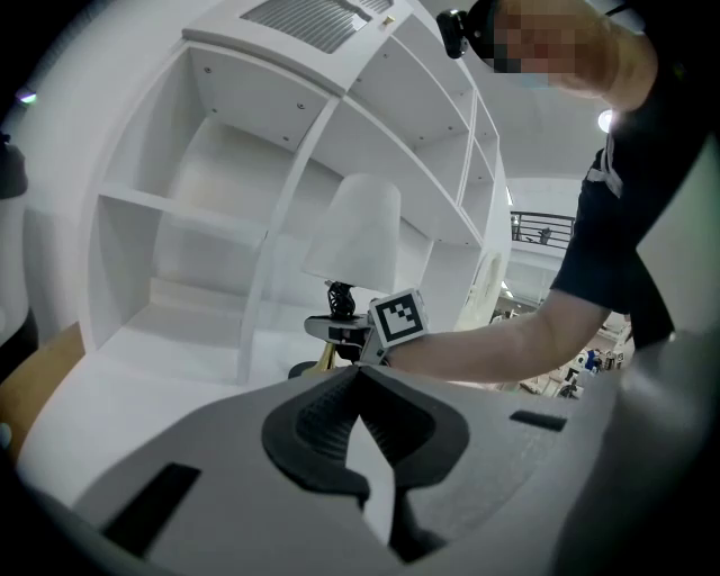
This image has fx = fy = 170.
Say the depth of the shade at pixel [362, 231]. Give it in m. 0.221 m
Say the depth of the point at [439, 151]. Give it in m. 0.482 m
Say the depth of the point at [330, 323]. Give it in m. 0.255 m
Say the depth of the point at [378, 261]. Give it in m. 0.226 m
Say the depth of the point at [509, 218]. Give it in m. 1.558 m
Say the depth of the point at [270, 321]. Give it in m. 0.447 m
